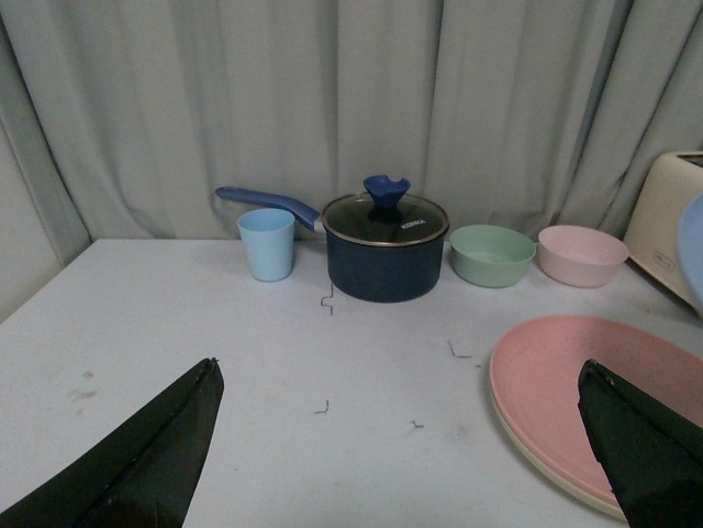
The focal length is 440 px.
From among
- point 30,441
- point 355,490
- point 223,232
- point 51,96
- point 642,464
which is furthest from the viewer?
point 223,232

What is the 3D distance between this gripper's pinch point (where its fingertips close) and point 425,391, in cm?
35.9

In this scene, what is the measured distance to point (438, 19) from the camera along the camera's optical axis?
526 millimetres

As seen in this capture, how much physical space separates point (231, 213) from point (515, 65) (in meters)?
0.450

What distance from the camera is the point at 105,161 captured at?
622 mm

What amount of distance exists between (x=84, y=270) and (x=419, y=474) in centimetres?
55.5

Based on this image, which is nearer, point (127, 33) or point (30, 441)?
point (30, 441)

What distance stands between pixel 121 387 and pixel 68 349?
4.17 inches

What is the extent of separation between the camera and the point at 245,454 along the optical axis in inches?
14.85

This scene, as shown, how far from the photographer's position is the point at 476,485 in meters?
0.353

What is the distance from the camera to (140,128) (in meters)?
0.599

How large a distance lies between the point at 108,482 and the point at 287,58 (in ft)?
1.872

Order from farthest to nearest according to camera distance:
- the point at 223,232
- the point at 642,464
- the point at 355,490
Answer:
the point at 223,232 → the point at 355,490 → the point at 642,464

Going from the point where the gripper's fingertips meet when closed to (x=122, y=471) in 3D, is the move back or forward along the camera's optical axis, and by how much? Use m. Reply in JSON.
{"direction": "back", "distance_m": 0.035}

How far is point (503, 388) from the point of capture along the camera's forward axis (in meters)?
0.415

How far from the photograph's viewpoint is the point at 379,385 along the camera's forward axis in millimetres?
448

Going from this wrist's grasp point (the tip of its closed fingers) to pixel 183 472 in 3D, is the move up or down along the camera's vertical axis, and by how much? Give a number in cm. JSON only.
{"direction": "down", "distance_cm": 1.8}

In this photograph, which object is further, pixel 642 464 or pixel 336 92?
pixel 336 92

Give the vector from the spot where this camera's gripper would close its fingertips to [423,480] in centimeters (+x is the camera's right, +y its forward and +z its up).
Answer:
(5.0, 25.5, -15.0)

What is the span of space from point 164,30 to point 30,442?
46.7cm

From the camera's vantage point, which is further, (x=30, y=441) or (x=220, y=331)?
(x=220, y=331)

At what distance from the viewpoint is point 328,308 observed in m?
0.561

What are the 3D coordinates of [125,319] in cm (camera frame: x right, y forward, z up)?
(-28.0, 54.1, -6.1)

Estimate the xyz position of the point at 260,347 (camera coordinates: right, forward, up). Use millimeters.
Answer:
(-103, 499, -87)

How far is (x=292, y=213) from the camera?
61.9cm

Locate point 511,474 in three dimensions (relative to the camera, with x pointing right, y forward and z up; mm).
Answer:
(132, 359, -169)

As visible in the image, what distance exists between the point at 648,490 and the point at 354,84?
0.559 metres
